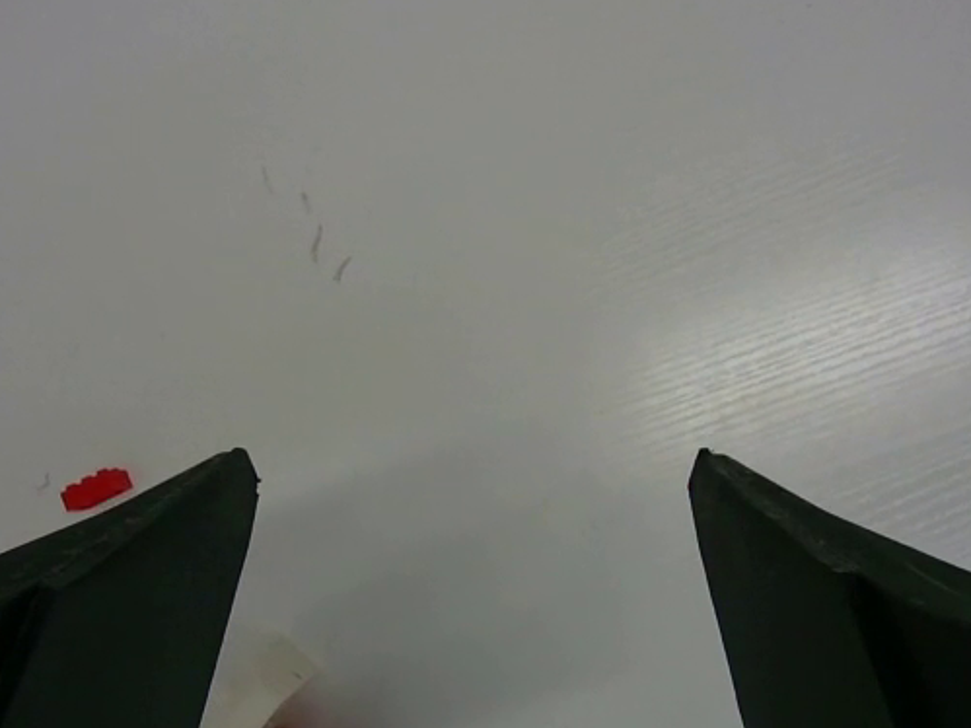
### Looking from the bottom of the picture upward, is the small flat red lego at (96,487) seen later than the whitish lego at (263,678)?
Yes

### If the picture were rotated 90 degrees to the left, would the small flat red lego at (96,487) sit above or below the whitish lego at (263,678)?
Below

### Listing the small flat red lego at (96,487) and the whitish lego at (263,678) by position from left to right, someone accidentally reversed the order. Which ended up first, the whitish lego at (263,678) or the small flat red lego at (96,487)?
The whitish lego

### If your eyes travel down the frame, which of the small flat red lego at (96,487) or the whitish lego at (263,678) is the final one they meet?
The whitish lego

